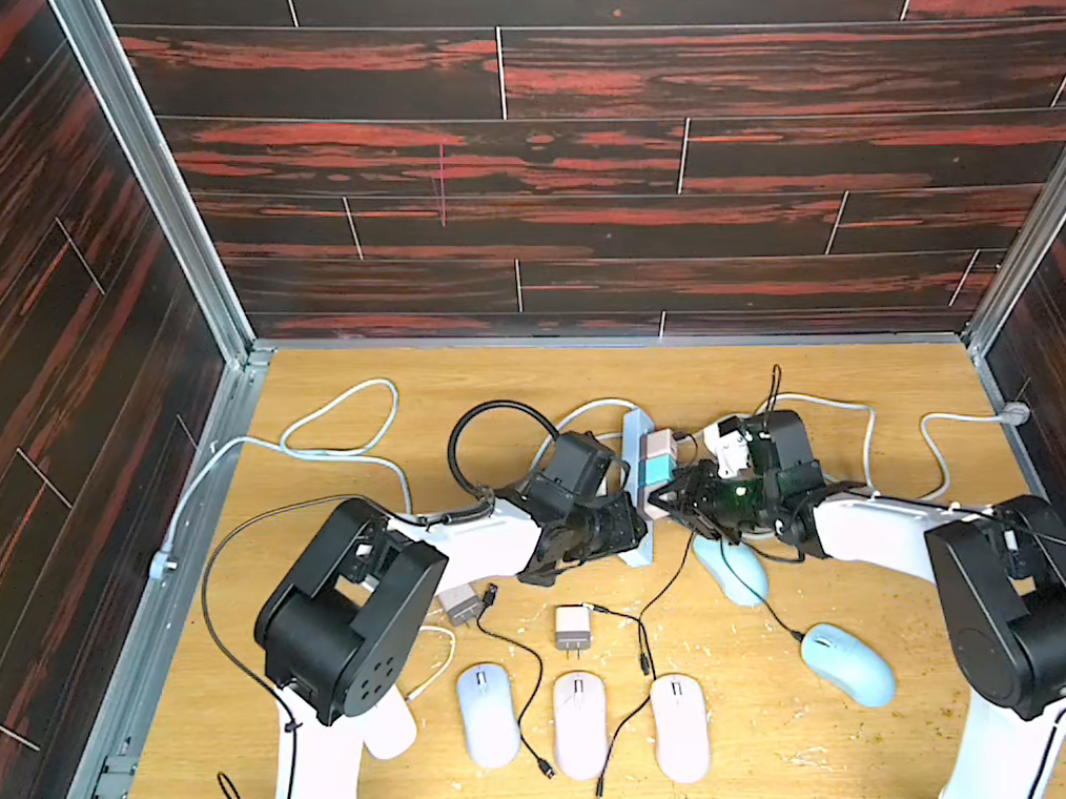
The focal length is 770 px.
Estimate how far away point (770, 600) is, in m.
0.935
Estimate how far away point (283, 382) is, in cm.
119.5
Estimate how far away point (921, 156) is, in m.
0.993
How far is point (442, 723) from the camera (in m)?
0.859
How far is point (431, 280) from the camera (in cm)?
115.8
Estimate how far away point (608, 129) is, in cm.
96.2
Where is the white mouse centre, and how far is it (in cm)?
(487, 691), 84.9 cm
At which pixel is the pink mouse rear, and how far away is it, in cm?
(681, 729), 83.6 cm
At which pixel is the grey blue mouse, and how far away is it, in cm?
(837, 657), 88.6 cm
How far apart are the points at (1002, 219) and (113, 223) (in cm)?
117.6
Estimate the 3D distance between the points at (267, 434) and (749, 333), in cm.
74.7
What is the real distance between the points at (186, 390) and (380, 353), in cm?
28.6
